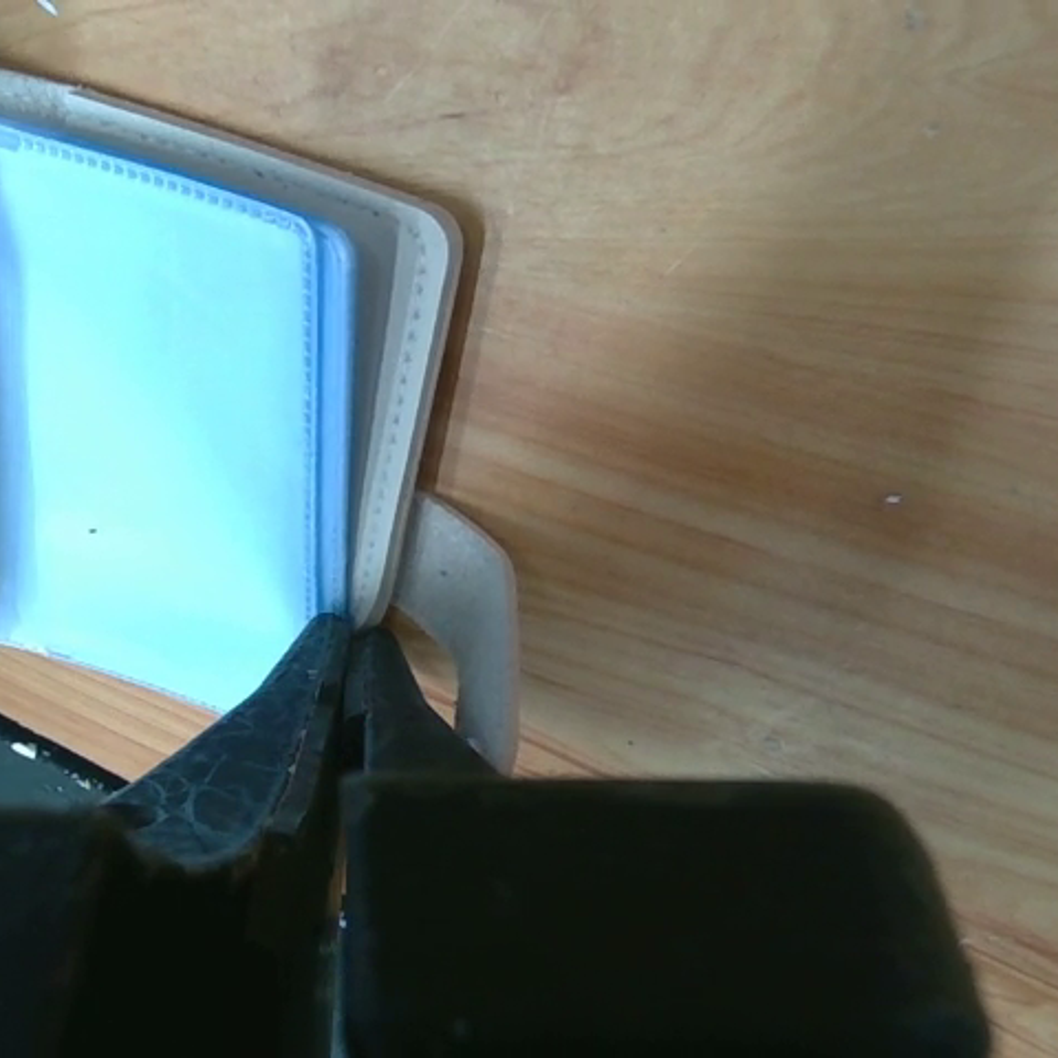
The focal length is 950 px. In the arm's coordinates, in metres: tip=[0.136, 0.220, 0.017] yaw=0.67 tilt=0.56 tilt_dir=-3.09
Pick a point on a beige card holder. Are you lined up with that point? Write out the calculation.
Beige card holder: pixel (428, 567)
Spot straight below the gripper: (366, 621)
Error right in the picture ≈ 0.012 m
Error up in the picture ≈ 0.017 m
Picture right, in the arm's axes = (cos(yaw), sin(yaw)) = (cos(0.67), sin(0.67)) = (0.784, 0.621)
Picture up, in the arm's axes = (-sin(yaw), cos(yaw)) = (-0.621, 0.784)
Move = error right × picture right + error up × picture up = 0.012 × (0.784, 0.621) + 0.017 × (-0.621, 0.784) = (-0.001, 0.021) m
New position = tip + move = (0.136, 0.220) + (-0.001, 0.021) = (0.135, 0.241) m
Distance to move = √((-0.001)² + 0.021²) = 0.021 m
Lined up (within 0.02 m)? 0.021 ≥ 0.02, so no
